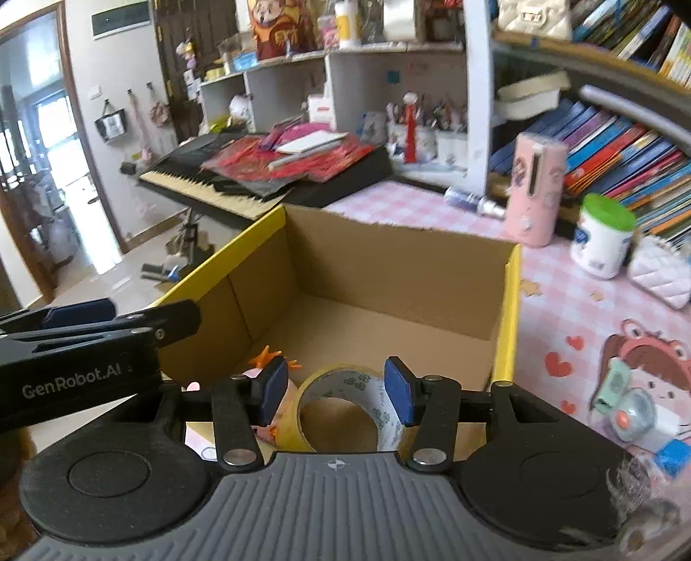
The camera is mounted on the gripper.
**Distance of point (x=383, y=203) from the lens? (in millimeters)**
around 591 millimeters

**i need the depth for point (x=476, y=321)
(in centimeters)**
around 30 centimeters

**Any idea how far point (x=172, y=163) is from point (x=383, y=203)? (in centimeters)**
around 84 centimeters

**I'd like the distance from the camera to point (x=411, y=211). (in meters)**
around 0.55 meters

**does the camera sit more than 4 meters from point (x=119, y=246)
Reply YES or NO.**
NO

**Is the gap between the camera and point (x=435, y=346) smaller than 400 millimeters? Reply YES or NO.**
YES

